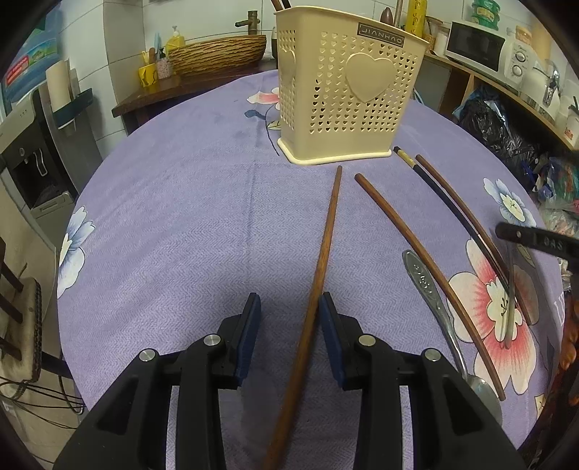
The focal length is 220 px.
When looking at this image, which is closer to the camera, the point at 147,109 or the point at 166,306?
the point at 166,306

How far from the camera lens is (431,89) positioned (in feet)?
2.672

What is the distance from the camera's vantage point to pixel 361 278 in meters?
0.141

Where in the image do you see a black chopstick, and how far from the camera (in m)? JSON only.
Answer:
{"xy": [452, 210], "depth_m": 0.189}

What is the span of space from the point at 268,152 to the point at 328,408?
9.08 inches

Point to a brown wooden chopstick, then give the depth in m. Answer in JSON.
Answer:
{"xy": [318, 278], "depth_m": 0.139}

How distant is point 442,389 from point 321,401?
7.2 cm

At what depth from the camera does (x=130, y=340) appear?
4.10 inches

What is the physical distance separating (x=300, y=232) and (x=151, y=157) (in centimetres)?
21.5

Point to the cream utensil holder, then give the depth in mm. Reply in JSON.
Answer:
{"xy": [344, 90], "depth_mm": 157}

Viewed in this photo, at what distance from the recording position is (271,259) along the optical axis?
14.7cm

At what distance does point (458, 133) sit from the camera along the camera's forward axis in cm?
34.4

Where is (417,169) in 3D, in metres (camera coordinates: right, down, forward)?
(0.150, -0.087, 0.223)

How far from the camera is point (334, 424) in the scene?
8.7 cm

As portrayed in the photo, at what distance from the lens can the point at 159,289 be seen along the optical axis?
12.7cm

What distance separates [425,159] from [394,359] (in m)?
0.272

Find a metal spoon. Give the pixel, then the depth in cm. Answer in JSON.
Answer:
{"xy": [438, 311], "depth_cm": 12.4}

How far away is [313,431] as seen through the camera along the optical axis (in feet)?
0.278

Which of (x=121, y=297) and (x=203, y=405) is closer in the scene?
(x=203, y=405)

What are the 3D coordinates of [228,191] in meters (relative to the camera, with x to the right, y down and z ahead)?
(-0.054, -0.045, 0.185)

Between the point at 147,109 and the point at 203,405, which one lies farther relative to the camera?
the point at 147,109
